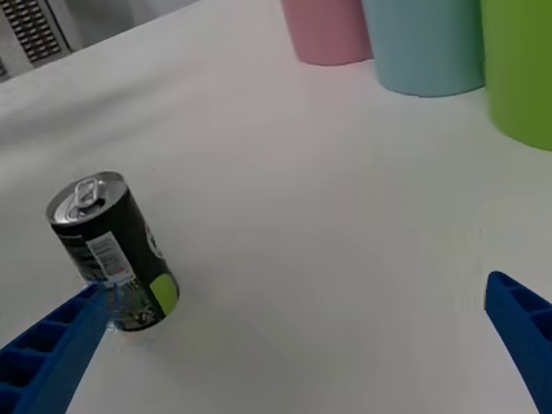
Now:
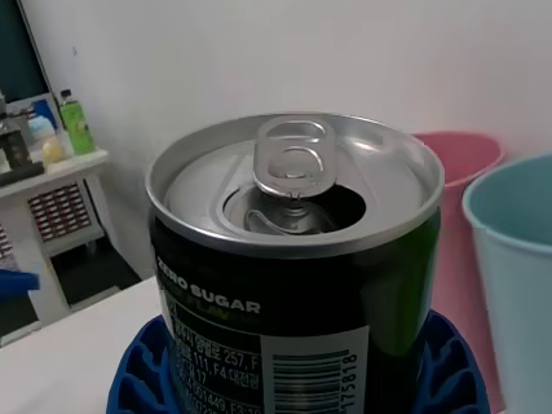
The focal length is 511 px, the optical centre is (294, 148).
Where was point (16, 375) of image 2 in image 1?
[27, 89]
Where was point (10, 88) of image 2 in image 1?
out of view
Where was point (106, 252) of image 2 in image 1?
hidden
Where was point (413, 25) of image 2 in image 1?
out of view
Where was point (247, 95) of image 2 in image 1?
out of view
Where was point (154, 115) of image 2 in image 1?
out of view
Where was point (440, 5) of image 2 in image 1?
out of view
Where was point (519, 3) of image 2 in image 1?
out of view
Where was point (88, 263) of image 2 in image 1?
hidden
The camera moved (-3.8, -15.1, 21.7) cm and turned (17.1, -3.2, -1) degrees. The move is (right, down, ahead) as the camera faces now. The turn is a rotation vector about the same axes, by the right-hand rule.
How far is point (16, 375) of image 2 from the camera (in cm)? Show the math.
Same point in image 1: (27, 89)
Lens distortion: too large to triangulate
Depth: about 67.8 cm
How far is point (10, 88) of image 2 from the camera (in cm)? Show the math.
Same point in image 1: out of view, so can't triangulate
Depth: about 318.9 cm
